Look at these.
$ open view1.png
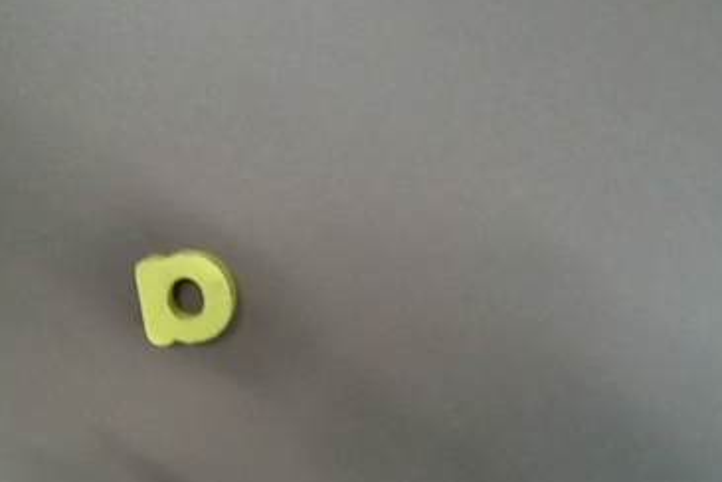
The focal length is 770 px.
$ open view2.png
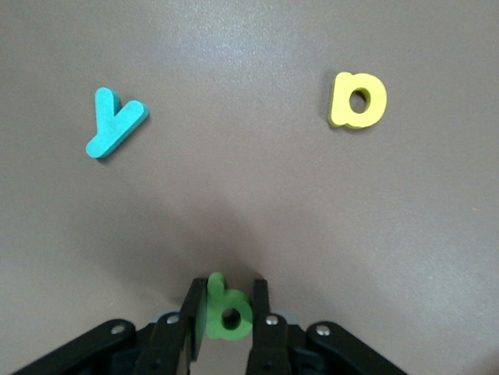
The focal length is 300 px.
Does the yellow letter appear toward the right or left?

right

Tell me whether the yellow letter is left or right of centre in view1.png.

left

